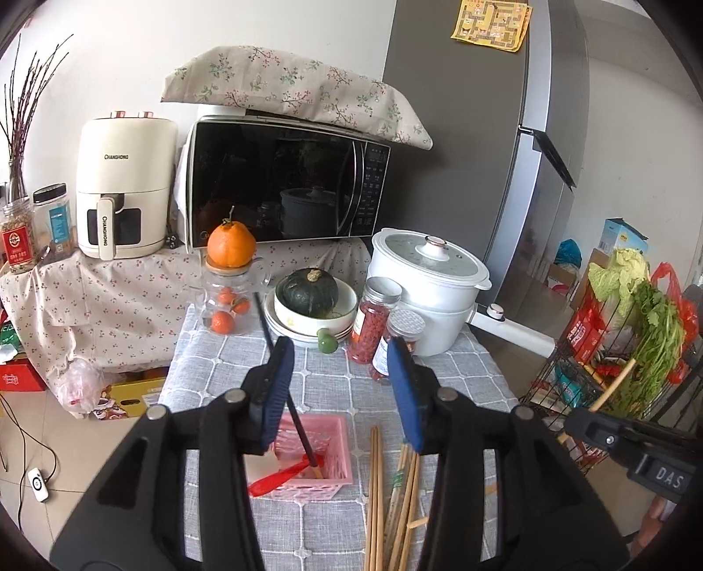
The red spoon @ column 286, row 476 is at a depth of 165 millimetres.
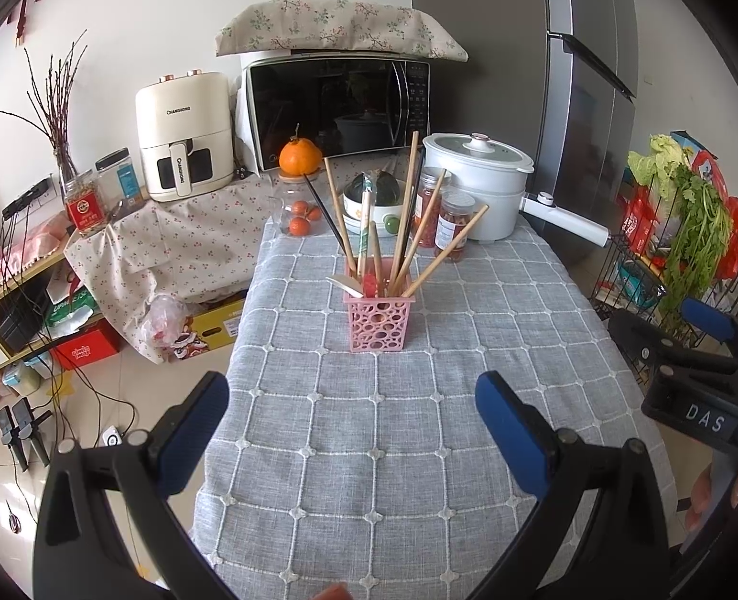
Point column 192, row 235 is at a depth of 581 millimetres.
